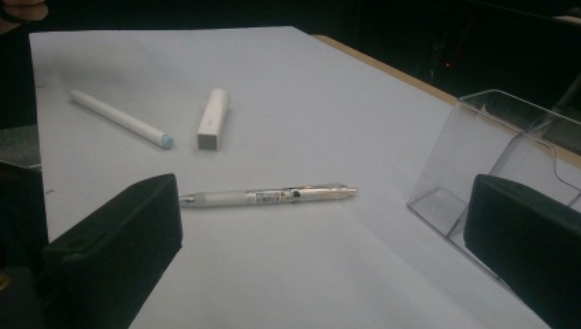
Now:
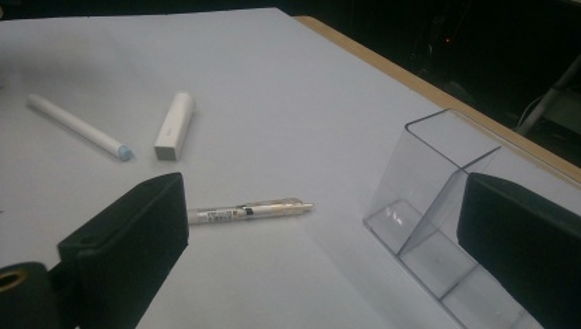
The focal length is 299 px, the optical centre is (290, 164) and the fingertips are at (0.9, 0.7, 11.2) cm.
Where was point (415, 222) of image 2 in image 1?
[461, 207]
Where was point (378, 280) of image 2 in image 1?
[431, 259]
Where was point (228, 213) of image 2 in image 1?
[276, 194]
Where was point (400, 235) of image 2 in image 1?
[448, 218]
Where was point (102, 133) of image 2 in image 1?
[144, 123]
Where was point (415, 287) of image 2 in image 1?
[469, 265]
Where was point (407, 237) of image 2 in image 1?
[455, 220]
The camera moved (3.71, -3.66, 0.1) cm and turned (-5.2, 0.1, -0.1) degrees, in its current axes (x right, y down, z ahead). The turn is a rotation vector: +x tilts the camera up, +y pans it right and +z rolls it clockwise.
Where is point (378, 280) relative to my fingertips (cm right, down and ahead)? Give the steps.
Same point in image 1: (431, 259)
Lens distortion: small
Without the rotation = (431, 259) rotated by (5.2, -0.1, 0.1) degrees = (427, 230)
Shift in y = 230 - 280 = -50 px
Pixels from centre = 230 - 164 = 66 px
Depth = (focal length * move down - pixels from centre * move ahead) / shift = (299 * (-3.66) - 66 * 0.1) / (-50) = (-1094.34 - 6.6) / (-50) = -1100.94 / (-50) = 22.0 cm
Right of the camera = (x - centre x) * depth / focal length = (378 - 290) * 22.0 / 299 = 6.5 cm
Down from the camera = (y - centre y) * depth / focal length = (280 - 164) * 22.0 / 299 = 8.5 cm
From the fingertips = (right, down, depth) - fingertips = (6.5, 8.5, 22.0) - (0.9, 0.7, 11.2) = (5.6, 7.8, 10.8) cm
If I closed now, would that point be between the fingertips? no
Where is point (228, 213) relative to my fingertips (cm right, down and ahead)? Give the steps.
Same point in image 1: (276, 194)
Lens distortion: small
Without the rotation = (276, 194) rotated by (5.2, -0.1, 0.1) degrees = (276, 167)
Shift in x = 276 - 228 = 48 px
Pixels from centre = 276 - 290 = -14 px
Depth = (focal length * move right - pixels from centre * move ahead) / shift = (299 * 3.71 - (-14) * 0.1) / 48 = (1109.29 - (-1.4)) / 48 = 1110.69 / 48 = 23.1 cm
Right of the camera = (x - centre x) * depth / focal length = (228 - 290) * 23.1 / 299 = -4.8 cm
Down from the camera = (y - centre y) * depth / focal length = (213 - 164) * 23.1 / 299 = 3.8 cm
From the fingertips = (right, down, depth) - fingertips = (-4.8, 3.8, 23.1) - (0.9, 0.7, 11.2) = (-5.7, 3.1, 11.9) cm
If I closed now, would that point be between the fingertips? no
